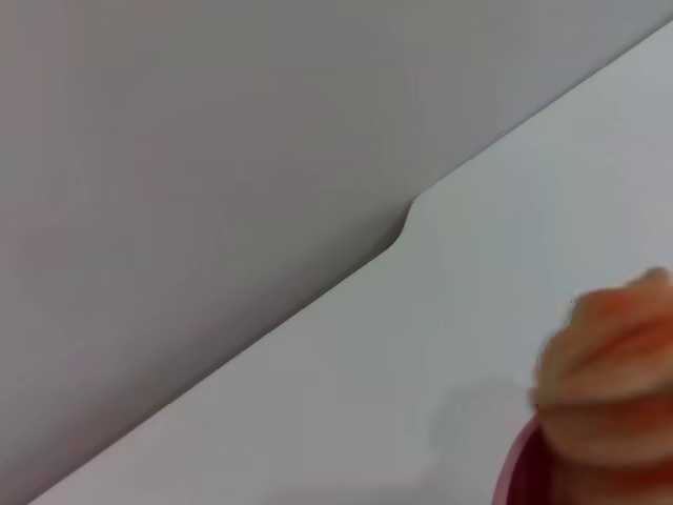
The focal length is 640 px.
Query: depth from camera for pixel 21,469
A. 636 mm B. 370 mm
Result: B
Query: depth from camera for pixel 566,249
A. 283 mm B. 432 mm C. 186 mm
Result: B
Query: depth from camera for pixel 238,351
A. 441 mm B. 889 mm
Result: A
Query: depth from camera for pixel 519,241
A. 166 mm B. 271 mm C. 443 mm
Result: C
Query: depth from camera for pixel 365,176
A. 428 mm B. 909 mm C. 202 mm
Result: A
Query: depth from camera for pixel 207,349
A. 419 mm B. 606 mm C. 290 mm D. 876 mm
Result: A
